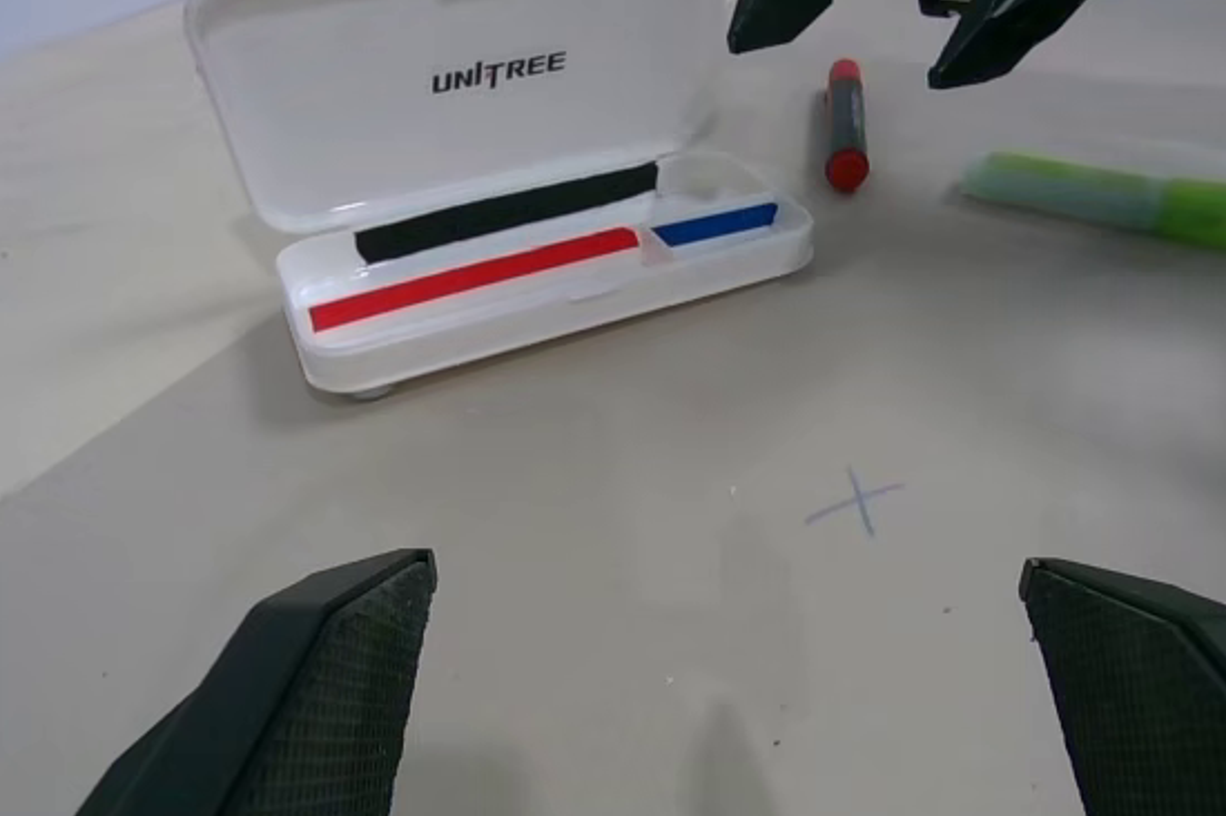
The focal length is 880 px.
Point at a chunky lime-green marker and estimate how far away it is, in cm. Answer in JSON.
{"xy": [1191, 212], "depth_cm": 32.4}
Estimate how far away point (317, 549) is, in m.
0.234
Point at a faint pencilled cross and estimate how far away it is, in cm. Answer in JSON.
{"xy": [863, 498], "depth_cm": 23.8}
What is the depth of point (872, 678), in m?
0.199
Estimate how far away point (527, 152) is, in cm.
31.4
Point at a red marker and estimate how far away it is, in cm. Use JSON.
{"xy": [848, 163], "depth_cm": 35.7}
